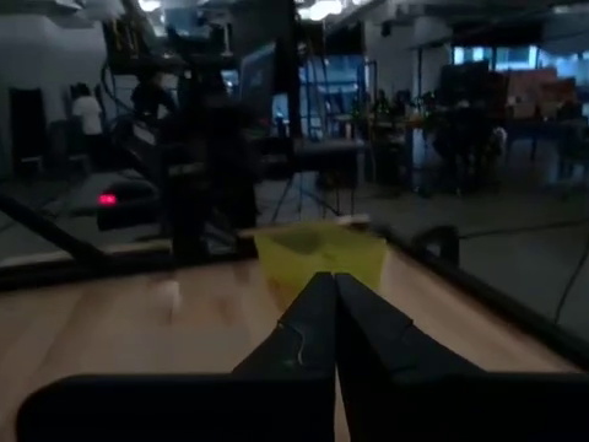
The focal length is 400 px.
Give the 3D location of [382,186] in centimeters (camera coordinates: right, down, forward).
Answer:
(112.0, -44.3, 508.4)

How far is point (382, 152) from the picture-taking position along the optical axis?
506.6cm

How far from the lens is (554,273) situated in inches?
98.38

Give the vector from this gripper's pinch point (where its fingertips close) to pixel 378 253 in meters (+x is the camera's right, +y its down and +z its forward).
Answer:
(0.104, 0.025, 0.434)

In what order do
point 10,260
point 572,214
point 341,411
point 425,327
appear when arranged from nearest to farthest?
1. point 341,411
2. point 425,327
3. point 10,260
4. point 572,214

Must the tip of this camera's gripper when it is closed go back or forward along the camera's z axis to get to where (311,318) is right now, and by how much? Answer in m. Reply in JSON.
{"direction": "back", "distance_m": 0.032}

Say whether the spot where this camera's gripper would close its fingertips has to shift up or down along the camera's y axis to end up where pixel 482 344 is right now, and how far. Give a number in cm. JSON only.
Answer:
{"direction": "down", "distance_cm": 11.4}

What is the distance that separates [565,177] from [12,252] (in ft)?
16.70

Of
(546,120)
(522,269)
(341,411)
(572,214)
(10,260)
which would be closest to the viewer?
(341,411)

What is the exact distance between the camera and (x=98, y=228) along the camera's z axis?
90.2 centimetres

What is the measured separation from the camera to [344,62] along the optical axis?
16.154 feet

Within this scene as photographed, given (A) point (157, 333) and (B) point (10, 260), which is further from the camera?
(B) point (10, 260)

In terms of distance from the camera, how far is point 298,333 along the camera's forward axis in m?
0.07

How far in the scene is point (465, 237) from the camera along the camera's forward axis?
3.25m

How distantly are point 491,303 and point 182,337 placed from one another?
1.248 ft

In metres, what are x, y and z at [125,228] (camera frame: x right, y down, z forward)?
(-0.385, 0.019, 0.908)

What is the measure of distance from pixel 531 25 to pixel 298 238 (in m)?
5.20

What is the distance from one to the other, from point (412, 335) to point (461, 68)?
17.258 feet

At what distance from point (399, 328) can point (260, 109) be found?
1117 mm

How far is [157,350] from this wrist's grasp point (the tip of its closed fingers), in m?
0.40

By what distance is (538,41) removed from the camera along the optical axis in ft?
14.61

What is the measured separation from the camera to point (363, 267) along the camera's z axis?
0.54 m

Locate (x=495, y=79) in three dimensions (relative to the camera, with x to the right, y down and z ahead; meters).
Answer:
(2.304, -1.624, 4.543)

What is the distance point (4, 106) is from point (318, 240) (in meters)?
5.65

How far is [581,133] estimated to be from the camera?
4213mm

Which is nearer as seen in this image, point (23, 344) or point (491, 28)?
point (23, 344)
